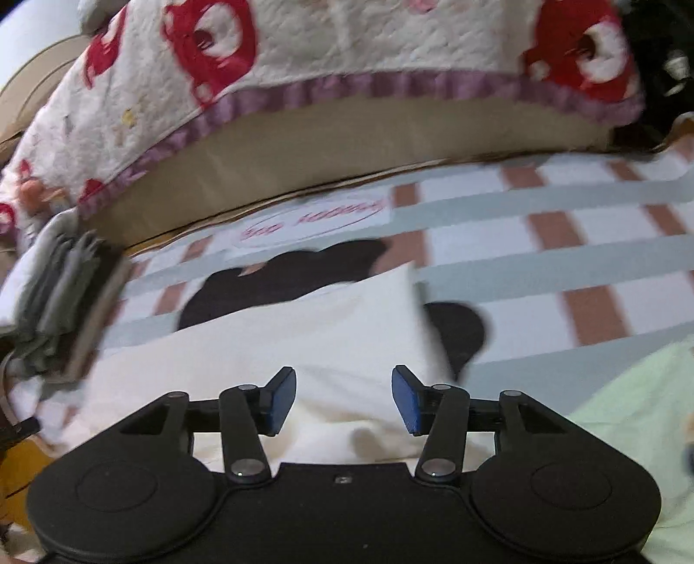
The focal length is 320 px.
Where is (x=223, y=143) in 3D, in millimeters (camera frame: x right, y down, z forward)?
(-226, -307, 538)

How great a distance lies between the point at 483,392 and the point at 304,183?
1.568 ft

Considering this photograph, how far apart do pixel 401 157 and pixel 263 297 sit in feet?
1.102

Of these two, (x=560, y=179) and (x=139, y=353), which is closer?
(x=139, y=353)

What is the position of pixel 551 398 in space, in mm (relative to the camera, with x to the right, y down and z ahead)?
(182, 83, 228)

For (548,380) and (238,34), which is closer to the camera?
(548,380)

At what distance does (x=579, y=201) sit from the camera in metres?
0.392

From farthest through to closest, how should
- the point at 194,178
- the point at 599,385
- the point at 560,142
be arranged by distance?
the point at 194,178 > the point at 560,142 > the point at 599,385

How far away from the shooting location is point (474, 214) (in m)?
0.405

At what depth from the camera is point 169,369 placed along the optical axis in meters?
0.303

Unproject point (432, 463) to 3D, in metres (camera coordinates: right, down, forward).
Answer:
(0.018, 0.032, 0.058)

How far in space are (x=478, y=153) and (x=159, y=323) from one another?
53.8 cm

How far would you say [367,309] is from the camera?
316 millimetres

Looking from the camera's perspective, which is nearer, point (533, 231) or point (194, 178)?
point (533, 231)

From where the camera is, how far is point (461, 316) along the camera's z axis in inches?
11.89

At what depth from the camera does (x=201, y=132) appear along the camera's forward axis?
50.9 centimetres

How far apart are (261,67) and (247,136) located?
157 millimetres

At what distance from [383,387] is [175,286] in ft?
1.045

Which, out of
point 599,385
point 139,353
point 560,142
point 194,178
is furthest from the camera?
point 194,178

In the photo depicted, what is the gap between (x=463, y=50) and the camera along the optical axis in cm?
31.3

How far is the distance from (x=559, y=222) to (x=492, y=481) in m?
0.451

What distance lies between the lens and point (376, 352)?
0.280m

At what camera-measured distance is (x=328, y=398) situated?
25.6 centimetres
